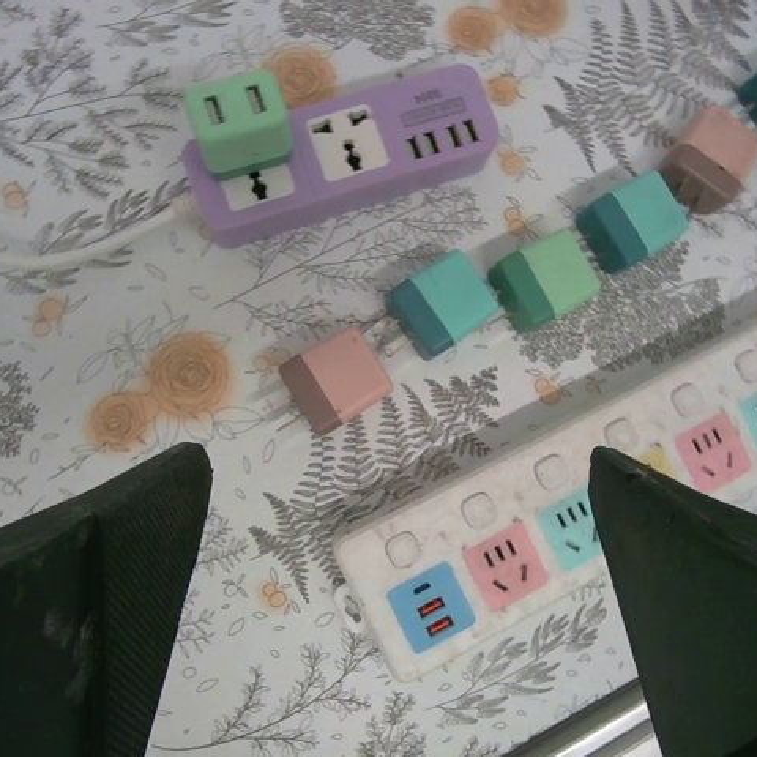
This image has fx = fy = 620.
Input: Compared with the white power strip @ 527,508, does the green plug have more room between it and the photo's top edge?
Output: no
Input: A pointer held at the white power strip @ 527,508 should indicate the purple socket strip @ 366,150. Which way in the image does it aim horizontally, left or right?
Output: left
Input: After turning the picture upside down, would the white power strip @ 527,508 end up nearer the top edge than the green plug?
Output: yes
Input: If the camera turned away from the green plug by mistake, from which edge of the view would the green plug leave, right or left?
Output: left
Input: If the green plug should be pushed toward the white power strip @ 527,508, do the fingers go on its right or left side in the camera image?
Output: left
